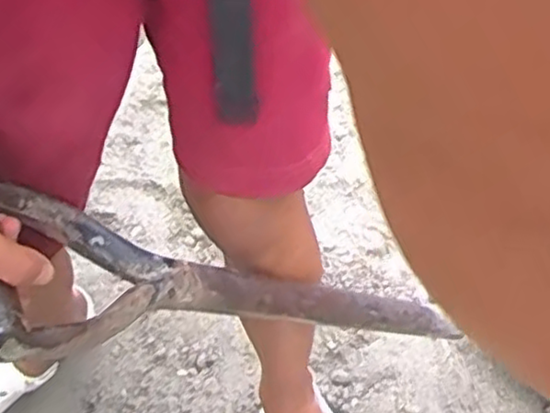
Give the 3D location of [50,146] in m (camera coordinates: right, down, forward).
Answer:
(-0.134, -0.036, 0.428)

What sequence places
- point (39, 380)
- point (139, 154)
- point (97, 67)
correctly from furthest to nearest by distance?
point (139, 154), point (39, 380), point (97, 67)

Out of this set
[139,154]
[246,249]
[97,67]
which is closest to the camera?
[97,67]

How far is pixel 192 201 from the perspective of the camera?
1.822 ft

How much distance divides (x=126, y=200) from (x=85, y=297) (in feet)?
0.62

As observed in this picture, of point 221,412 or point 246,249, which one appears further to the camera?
point 221,412

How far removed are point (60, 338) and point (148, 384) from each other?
0.60 metres

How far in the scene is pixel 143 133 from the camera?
1.27m

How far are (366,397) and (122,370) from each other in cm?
31.8

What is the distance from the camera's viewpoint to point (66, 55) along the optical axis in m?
0.41

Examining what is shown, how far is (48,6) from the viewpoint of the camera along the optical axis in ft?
1.32

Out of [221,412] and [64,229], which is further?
[221,412]

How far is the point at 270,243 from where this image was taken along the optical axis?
56.2 centimetres

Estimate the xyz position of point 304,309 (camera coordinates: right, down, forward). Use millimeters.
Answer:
(24, 82, 581)

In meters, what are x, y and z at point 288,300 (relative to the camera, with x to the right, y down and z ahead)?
(0.010, 0.073, 0.569)

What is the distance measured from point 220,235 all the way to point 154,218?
1.785ft

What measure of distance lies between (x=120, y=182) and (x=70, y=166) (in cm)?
70.5

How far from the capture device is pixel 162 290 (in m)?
0.47

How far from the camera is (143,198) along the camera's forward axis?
112.3 centimetres

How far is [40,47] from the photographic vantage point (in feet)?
1.31

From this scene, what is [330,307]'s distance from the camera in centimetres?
60.2
